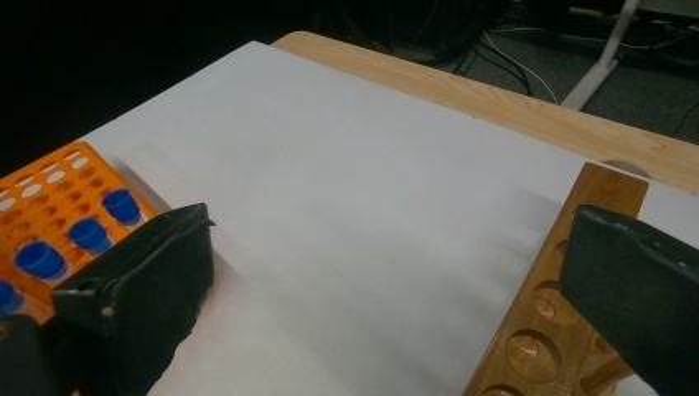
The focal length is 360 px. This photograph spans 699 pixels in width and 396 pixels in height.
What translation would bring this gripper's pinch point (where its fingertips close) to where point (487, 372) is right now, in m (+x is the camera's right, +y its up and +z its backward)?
(0.051, -0.070, -0.043)

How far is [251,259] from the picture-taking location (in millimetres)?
312

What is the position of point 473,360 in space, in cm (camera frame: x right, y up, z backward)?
(8.3, -10.9, -23.8)

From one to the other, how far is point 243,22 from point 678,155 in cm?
117.4

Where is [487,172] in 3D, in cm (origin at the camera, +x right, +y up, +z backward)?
(13.4, 2.4, -34.6)

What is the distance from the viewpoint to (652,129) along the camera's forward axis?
123.2 cm

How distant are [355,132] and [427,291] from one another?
20.5 cm

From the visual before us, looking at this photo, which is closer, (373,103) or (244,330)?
(244,330)

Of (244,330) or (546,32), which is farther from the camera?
(546,32)

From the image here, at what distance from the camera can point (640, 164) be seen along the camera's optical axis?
13.99 inches

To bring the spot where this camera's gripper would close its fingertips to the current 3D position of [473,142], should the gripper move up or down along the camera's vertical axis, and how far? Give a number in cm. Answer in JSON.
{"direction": "up", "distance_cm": 6.4}

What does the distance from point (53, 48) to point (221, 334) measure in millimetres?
762

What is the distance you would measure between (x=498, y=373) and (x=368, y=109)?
0.337 metres

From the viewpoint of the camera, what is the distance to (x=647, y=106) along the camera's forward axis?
1.313 m

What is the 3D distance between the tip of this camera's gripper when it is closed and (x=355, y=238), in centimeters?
20.3

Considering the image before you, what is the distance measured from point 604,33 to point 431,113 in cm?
177.9

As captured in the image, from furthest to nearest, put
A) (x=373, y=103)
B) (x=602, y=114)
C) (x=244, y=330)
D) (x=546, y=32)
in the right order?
(x=546, y=32) → (x=602, y=114) → (x=373, y=103) → (x=244, y=330)

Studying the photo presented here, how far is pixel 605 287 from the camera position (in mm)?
73

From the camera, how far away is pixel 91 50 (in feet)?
2.497

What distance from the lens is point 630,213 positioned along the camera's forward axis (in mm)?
199

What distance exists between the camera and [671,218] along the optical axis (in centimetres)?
29.0

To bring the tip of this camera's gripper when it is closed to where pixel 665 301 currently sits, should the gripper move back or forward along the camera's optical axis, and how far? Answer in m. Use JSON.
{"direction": "back", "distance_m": 0.051}

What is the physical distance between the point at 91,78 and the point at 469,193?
0.836 metres

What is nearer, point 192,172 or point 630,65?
point 192,172

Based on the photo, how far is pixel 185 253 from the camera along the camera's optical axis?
0.074 meters

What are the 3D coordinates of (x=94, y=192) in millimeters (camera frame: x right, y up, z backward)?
(-229, 5, -320)

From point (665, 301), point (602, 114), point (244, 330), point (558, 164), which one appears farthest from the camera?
point (602, 114)
